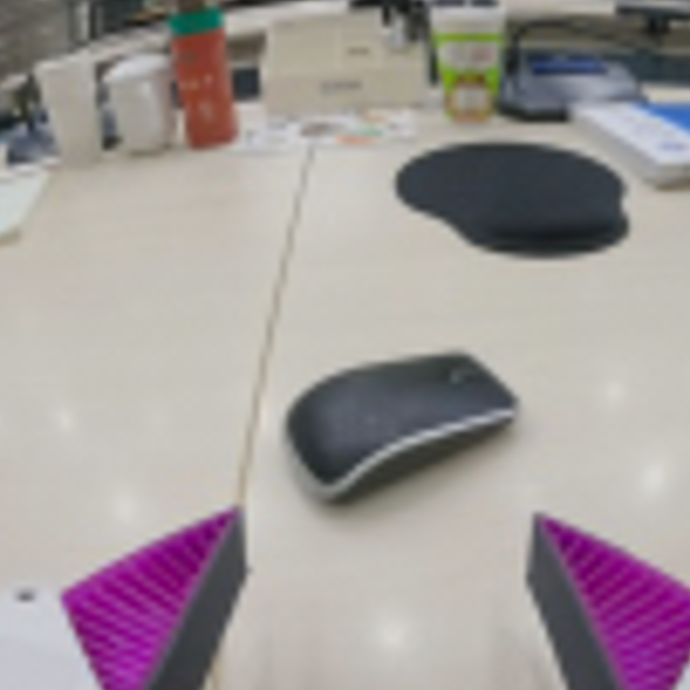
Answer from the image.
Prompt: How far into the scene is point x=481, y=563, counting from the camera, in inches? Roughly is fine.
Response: approx. 9 in

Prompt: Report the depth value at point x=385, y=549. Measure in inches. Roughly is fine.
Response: approx. 9 in

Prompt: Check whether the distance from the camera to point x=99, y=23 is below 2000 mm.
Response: no

